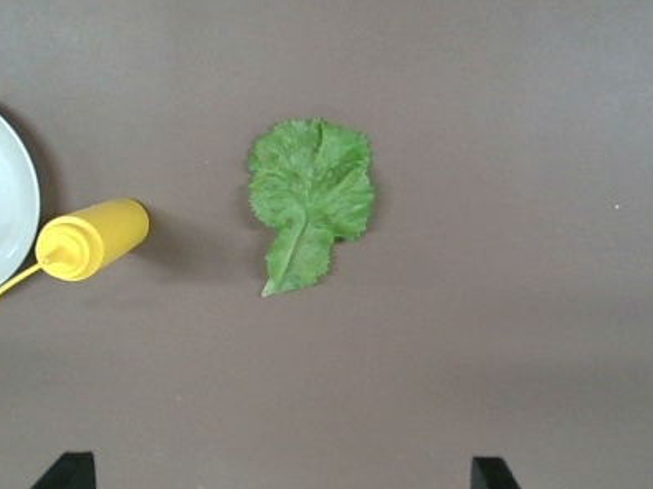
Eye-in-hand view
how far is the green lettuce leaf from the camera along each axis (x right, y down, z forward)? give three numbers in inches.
(-0.6, -1.5, 22.4)
